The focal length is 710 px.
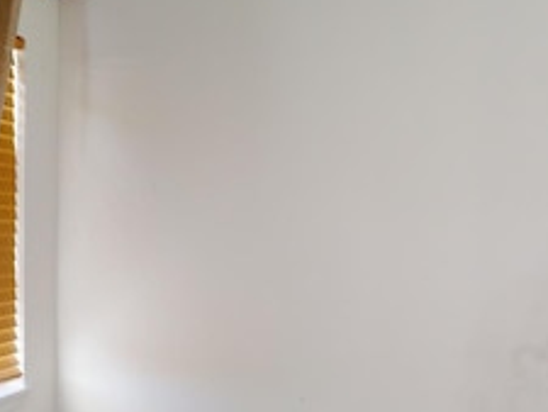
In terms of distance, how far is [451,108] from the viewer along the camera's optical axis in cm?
340

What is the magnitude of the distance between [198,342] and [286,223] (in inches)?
28.1

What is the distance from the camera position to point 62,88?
387 centimetres

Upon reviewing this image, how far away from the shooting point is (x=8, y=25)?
331 cm

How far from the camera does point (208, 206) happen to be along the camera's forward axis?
3645mm

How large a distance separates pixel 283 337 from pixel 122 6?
1.74 metres

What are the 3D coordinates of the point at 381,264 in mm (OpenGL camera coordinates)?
(513, -278, -3425)

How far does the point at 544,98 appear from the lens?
328cm

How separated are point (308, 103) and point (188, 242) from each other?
876 mm

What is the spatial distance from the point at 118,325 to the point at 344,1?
1.89 m

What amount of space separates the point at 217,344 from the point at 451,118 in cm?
157

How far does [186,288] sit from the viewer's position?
3640 millimetres

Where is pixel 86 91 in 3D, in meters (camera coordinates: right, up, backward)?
(-0.83, 0.52, -3.84)

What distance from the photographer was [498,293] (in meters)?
3.28

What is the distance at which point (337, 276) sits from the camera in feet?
11.4

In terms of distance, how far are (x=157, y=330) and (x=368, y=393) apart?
106 cm

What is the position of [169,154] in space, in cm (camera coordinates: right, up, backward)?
(-46, 23, -371)

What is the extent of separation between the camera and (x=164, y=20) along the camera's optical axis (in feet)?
12.4
